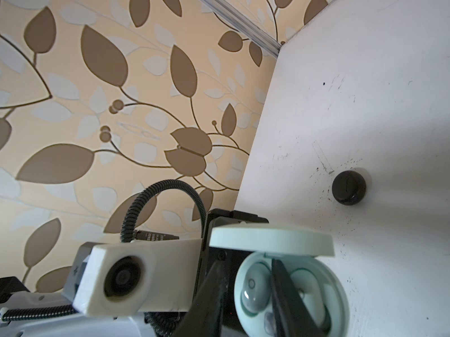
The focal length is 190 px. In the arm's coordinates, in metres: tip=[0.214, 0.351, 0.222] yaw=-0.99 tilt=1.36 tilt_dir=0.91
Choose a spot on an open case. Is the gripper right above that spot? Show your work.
Open case: pixel (333, 294)
Going straight down, the gripper lands at: (432, 300)
Gap right in the picture: about 0.027 m, ignoring height (the point only appears left of the landing spot because of the viewpoint)
Gap up in the picture: about -0.010 m, ignoring height (the point only appears above the landing spot because of the viewpoint)
Picture right, in the arm's axes = (cos(yaw), sin(yaw)) = (cos(-0.99), sin(-0.99)) = (0.549, -0.836)
Picture up, in the arm's axes = (-sin(yaw), cos(yaw)) = (0.836, 0.549)
Move = gap right * picture right + gap up * picture up = 0.027 * (0.549, -0.836) + (-0.010) * (0.836, 0.549) = (0.006, -0.028) m
Goal = tip + move = (0.214, 0.351) + (0.006, -0.028) = (0.220, 0.323) m
Distance to move = sqrt(0.006^2 + (-0.028)^2) = 0.029 m
Lined up (within 0.02 m)? 0.029 >= 0.02, so no
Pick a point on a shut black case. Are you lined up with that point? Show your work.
Shut black case: pixel (348, 188)
Going straight down, the gripper lands at: (432, 300)
Gap right in the picture: about -0.026 m
Gap up in the picture: about 0.128 m
Picture right, in the arm's axes = (cos(yaw), sin(yaw)) = (cos(-0.99), sin(-0.99)) = (0.549, -0.836)
Picture up, in the arm's axes = (-sin(yaw), cos(yaw)) = (0.836, 0.549)
Move = gap right * picture right + gap up * picture up = -0.026 * (0.549, -0.836) + 0.128 * (0.836, 0.549) = (0.093, 0.092) m
Goal = tip + move = (0.214, 0.351) + (0.093, 0.092) = (0.307, 0.443) m
Distance to move = sqrt(0.093^2 + 0.092^2) = 0.131 m
Lined up (within 0.02 m)? 0.131 >= 0.02, so no
